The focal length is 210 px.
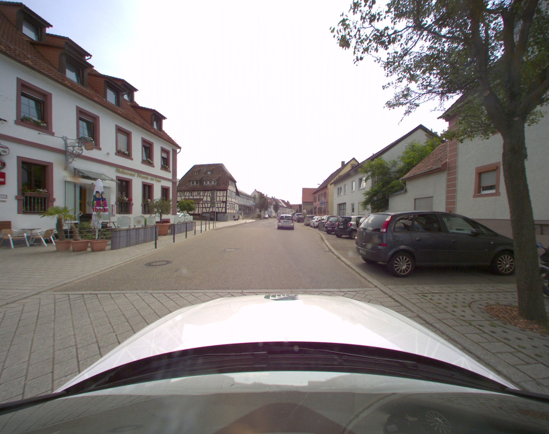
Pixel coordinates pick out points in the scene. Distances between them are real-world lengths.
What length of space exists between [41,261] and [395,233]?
10.3 metres

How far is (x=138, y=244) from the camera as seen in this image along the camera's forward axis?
33.7 feet

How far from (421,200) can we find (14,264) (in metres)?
19.2

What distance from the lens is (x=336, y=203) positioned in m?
34.4

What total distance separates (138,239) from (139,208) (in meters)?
6.64

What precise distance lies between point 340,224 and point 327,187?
2867 centimetres

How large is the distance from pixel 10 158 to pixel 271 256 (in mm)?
11688

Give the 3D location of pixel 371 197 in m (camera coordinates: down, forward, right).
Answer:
(-1.74, 18.87, 8.94)

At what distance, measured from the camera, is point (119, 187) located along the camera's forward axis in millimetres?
14269

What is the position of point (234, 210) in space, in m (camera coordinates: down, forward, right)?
(-1.47, 48.05, -9.27)

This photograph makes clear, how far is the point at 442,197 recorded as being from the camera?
11903 millimetres

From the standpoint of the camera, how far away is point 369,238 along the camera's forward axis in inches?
216

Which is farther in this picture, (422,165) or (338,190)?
(338,190)

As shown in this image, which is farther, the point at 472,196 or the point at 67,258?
the point at 472,196

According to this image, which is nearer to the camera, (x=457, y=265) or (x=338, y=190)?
(x=457, y=265)

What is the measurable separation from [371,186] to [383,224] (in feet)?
59.9

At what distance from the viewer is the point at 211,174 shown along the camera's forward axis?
45340 mm

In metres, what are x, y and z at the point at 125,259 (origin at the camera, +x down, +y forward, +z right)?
(1.41, 7.08, -5.00)

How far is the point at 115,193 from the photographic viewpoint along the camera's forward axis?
45.0ft

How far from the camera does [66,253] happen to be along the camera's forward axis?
784 centimetres

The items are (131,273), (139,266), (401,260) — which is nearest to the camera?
(401,260)

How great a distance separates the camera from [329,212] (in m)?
41.1

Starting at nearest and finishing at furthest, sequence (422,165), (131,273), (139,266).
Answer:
(131,273) < (139,266) < (422,165)
